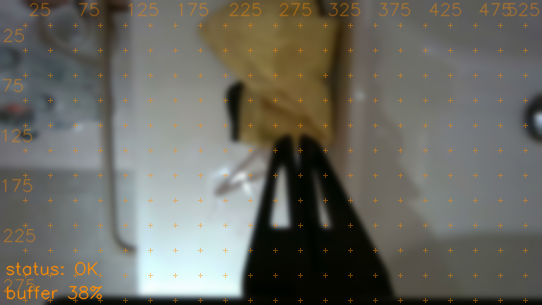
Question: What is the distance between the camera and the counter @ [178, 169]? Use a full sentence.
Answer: From the look of it, the counter @ [178, 169] is 31.6 centimeters from the camera.

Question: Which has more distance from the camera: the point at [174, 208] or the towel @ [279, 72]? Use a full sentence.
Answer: As for the towel @ [279, 72] and the point at [174, 208], the farther away is the point at [174, 208].

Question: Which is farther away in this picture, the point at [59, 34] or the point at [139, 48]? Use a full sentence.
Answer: Between the point at [59, 34] and the point at [139, 48], the one lying at greater depth is the point at [59, 34].

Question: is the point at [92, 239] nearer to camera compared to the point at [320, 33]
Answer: no

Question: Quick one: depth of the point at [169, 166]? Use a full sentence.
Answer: The point at [169, 166] has a depth from the camera of 31.6 centimeters.

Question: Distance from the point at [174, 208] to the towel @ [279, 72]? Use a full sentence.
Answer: Between the towel @ [279, 72] and the point at [174, 208], the distance is 19.2 centimeters.

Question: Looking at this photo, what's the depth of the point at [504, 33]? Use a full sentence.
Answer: The point at [504, 33] is at a depth of 31.1 centimeters.

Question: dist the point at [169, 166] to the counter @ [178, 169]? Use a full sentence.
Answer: The point at [169, 166] and the counter @ [178, 169] sit about 1.1 centimeters from each other.

